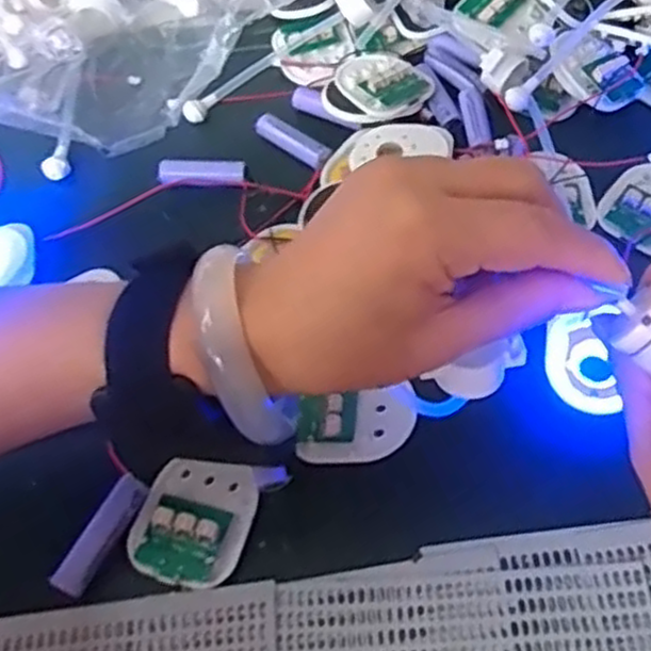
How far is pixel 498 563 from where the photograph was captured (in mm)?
340

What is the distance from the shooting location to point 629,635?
0.318m

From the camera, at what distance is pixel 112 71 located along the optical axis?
501mm

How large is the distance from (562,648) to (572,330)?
13.6 cm

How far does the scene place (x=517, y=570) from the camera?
337 millimetres

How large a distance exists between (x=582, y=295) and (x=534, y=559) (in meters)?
0.137

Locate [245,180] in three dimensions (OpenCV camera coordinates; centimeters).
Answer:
(-4.4, -8.7, 45.1)

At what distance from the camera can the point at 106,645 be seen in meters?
0.350

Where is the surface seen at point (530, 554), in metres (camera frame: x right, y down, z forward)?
(0.089, 0.094, 0.340)

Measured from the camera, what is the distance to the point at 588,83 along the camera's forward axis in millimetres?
418

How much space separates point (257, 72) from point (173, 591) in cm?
30.1

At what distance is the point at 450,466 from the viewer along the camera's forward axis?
0.393 metres

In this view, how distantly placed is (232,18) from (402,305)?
30.8 centimetres

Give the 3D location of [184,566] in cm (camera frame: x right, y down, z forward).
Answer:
(-5.6, 9.7, 35.6)

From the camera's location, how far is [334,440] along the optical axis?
0.370 metres

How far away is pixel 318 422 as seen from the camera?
1.214 feet

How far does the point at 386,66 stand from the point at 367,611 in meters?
0.297
